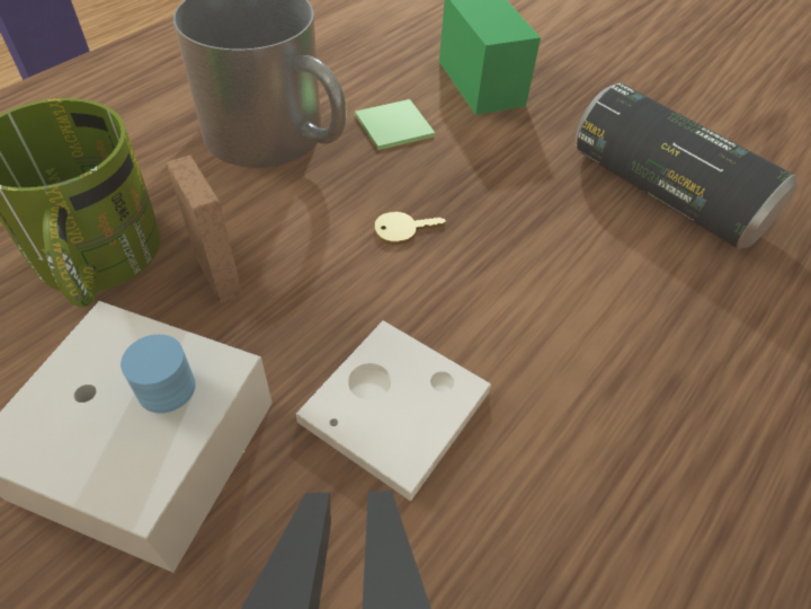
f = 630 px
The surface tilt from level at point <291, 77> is 89 degrees.
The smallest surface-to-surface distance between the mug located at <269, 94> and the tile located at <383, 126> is 2.7 centimetres.
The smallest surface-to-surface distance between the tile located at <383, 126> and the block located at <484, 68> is 4.2 centimetres.
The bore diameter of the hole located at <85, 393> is 0.9 centimetres.
